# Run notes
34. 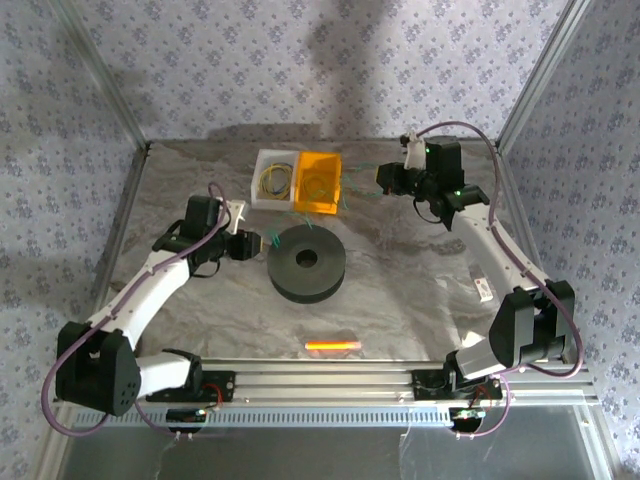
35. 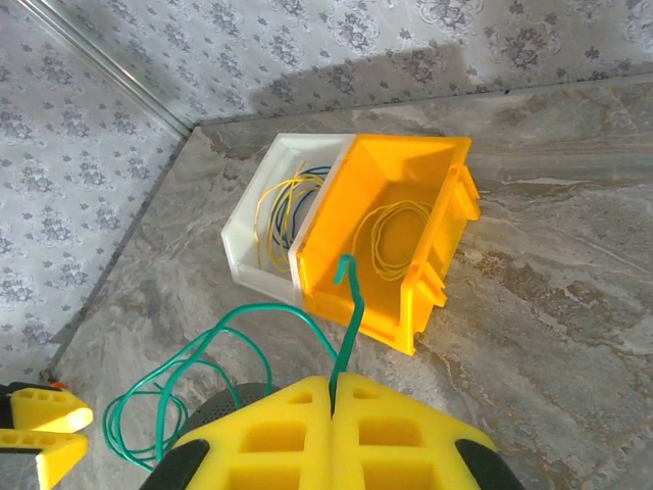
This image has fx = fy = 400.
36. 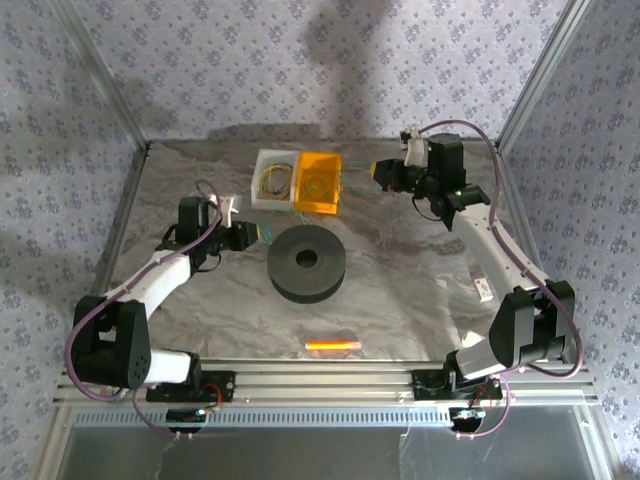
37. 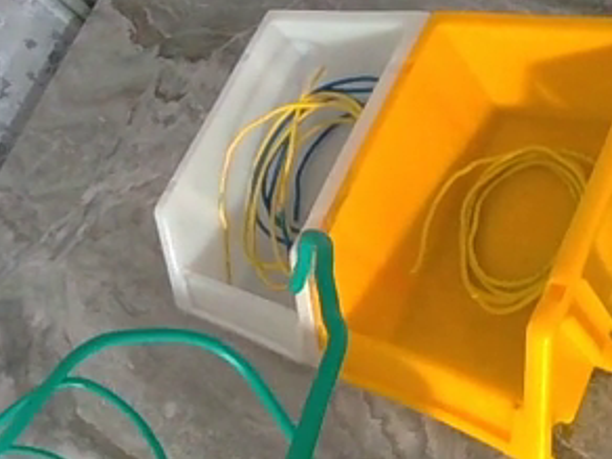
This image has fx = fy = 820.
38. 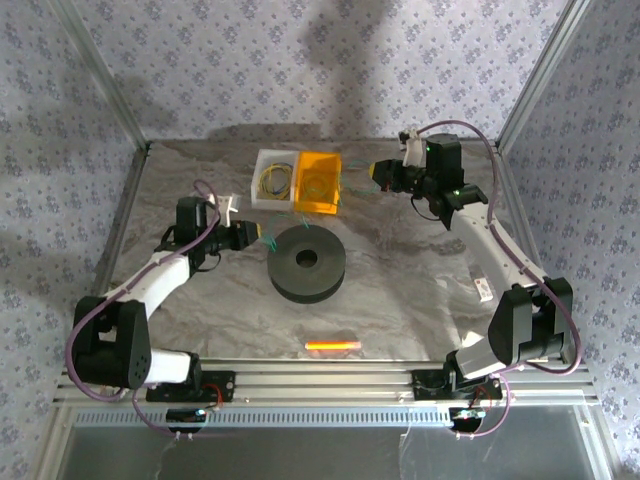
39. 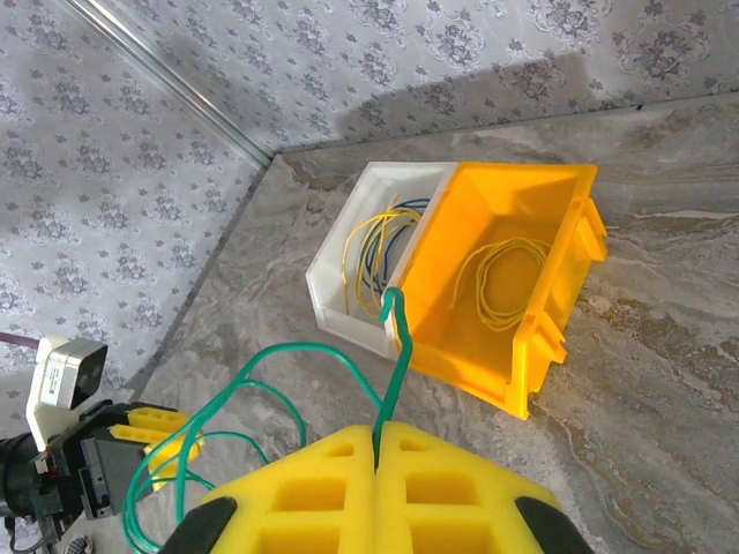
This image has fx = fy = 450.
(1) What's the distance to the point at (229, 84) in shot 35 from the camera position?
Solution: 65.1 cm
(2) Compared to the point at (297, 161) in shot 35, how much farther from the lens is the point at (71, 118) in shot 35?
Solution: 20.1 cm
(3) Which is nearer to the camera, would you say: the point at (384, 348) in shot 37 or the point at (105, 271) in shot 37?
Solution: the point at (384, 348) in shot 37
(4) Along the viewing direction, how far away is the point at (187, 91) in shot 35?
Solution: 72.2 cm
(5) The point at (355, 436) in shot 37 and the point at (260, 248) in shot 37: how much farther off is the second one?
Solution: 6.9 cm
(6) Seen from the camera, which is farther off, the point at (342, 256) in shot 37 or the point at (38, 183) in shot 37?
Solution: the point at (38, 183) in shot 37
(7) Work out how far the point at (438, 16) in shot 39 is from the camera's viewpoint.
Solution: 43.7 cm
